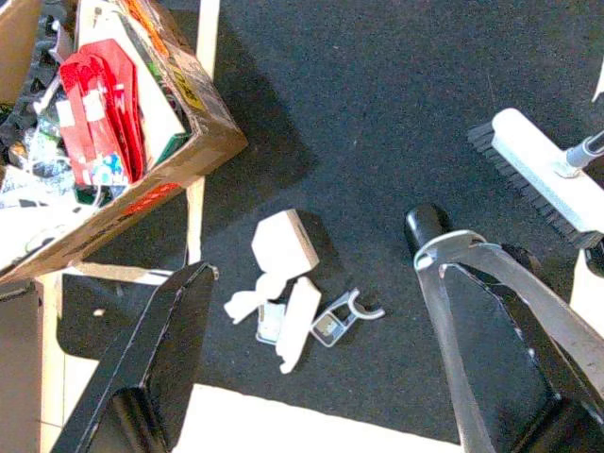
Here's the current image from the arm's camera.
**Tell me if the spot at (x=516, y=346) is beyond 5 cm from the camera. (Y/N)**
Y.

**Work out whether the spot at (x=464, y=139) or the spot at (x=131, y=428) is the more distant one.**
The spot at (x=464, y=139).

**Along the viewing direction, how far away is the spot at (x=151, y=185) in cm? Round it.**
57 cm.

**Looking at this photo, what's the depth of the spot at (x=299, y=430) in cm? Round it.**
71 cm.

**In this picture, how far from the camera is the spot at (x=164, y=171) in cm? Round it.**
55 cm.

